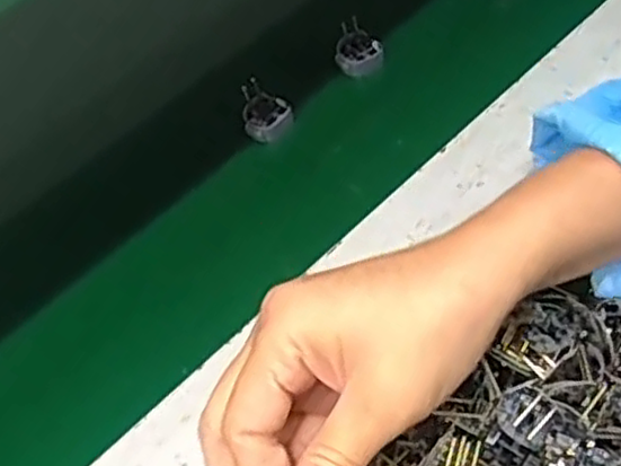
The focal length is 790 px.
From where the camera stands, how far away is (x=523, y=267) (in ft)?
0.928

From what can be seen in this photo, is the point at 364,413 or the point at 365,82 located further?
the point at 365,82

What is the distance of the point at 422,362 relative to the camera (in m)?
0.266

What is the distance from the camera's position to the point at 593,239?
295 millimetres

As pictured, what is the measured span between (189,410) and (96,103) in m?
0.625

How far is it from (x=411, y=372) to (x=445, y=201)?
171mm

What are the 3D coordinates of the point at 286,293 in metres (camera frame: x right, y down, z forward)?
(-0.006, 0.020, 0.274)

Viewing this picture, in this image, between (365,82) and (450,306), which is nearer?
(450,306)

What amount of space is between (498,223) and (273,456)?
11.5 centimetres

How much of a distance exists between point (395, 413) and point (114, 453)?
0.169 m

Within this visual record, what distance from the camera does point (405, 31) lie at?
498 millimetres

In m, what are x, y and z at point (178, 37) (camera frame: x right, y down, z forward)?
(-0.146, -0.225, 0.923)

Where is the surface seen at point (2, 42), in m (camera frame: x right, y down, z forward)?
(-0.320, -0.205, 0.883)

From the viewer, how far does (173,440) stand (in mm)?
383

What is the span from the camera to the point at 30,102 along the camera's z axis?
0.920m

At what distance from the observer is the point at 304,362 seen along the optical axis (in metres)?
0.272

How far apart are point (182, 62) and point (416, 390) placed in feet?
2.434

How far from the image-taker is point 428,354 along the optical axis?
0.266 m

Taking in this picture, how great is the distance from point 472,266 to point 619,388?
106mm

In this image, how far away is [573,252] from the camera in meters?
0.292
